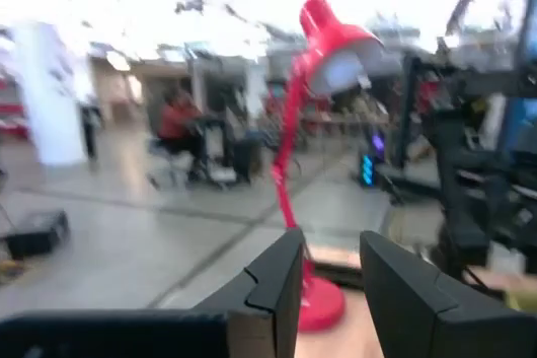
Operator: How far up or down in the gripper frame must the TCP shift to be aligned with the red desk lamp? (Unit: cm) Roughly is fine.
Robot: About 8 cm up.
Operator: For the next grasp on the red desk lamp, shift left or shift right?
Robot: Right!
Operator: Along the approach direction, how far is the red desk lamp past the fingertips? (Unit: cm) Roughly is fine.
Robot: Something like 41 cm.
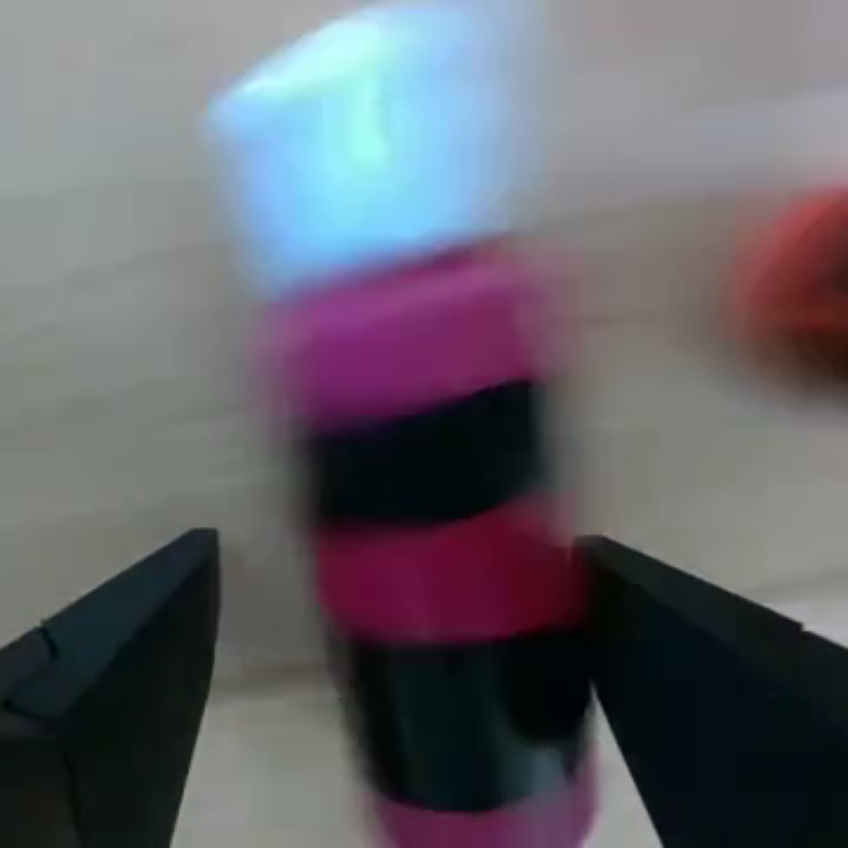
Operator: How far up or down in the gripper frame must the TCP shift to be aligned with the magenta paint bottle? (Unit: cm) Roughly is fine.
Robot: About 5 cm up.
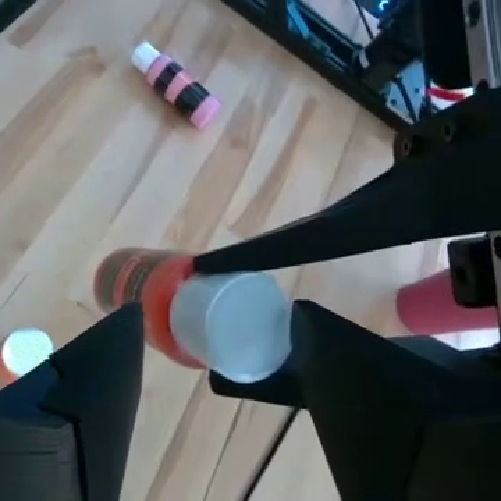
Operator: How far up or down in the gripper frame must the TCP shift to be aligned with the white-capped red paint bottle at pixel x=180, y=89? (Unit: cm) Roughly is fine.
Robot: About 4 cm up.
